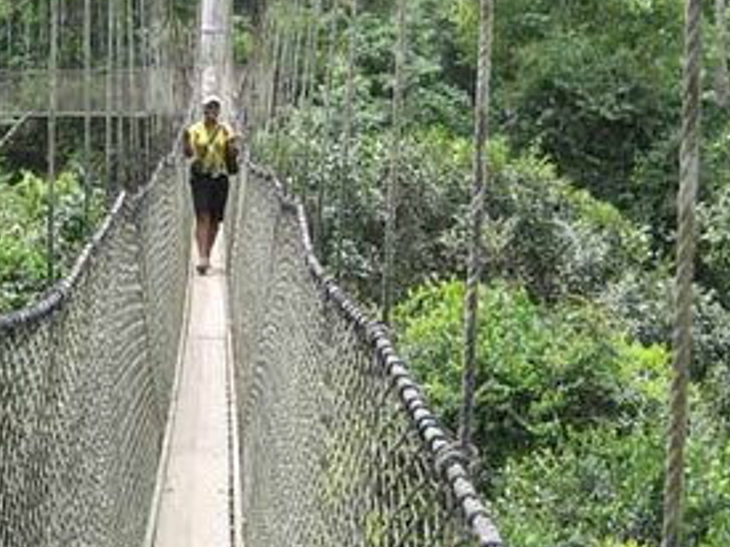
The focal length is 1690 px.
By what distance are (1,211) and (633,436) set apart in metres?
3.40

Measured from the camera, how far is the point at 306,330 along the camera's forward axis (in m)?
2.82

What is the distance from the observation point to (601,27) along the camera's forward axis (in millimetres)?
9183

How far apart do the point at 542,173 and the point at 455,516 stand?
19.1 ft

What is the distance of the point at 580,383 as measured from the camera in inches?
165

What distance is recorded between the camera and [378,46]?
424 inches

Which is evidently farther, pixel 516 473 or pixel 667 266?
pixel 667 266

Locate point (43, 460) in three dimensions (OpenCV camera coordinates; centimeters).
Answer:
(-41, 24, 217)

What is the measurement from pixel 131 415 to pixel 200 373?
1.92 metres

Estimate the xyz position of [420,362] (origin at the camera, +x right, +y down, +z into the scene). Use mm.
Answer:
(136, 220, 4265)

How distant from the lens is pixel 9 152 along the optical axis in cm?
1009

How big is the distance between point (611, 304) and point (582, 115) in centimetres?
295

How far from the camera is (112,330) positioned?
3.23 m

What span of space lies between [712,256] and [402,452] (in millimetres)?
3796

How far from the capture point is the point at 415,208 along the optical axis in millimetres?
6774

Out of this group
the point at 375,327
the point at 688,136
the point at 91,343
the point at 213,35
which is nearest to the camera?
the point at 688,136

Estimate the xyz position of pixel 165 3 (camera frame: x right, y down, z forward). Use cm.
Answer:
(-111, -151, 937)

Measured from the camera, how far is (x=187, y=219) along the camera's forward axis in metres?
7.60

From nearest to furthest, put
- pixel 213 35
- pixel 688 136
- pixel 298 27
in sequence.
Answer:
pixel 688 136, pixel 298 27, pixel 213 35

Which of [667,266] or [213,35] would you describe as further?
[213,35]

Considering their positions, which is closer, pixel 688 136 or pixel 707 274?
pixel 688 136

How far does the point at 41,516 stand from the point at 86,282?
782 mm

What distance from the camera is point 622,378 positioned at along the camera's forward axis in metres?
4.29
